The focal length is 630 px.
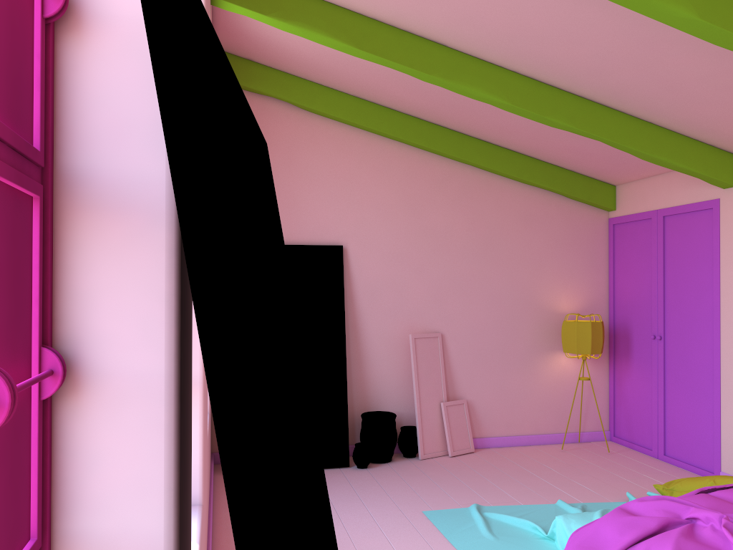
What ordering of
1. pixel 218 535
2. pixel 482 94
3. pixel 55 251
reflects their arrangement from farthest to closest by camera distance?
pixel 482 94 → pixel 218 535 → pixel 55 251

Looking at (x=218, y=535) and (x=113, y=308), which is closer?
(x=113, y=308)

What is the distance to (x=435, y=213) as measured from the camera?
6899 mm

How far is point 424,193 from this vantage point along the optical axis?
271 inches

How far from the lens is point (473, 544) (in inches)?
171

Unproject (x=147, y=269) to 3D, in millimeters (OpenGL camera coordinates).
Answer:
(-370, 21, -1072)

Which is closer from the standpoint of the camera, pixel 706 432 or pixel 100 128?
pixel 100 128

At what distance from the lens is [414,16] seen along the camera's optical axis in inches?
182

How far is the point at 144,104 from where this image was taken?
107 centimetres

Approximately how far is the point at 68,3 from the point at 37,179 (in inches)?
11.5

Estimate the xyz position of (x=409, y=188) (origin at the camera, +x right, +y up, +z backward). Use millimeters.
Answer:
(459, 1008, -6837)

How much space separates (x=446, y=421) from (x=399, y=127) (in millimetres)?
3124

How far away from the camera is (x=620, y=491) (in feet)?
18.0

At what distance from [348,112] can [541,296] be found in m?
2.96

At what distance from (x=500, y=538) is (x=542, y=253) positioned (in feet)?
11.9

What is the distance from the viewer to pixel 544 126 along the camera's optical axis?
19.9 ft

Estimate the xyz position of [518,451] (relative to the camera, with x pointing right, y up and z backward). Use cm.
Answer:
(164, -183, -685)

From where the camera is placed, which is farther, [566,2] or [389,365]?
[389,365]

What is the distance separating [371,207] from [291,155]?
0.99 meters

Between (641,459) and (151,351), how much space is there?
656cm

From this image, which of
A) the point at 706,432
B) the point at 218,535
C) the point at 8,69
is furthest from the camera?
the point at 706,432

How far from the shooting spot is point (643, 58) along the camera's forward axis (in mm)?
4395

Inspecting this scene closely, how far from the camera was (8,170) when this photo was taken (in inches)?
32.8
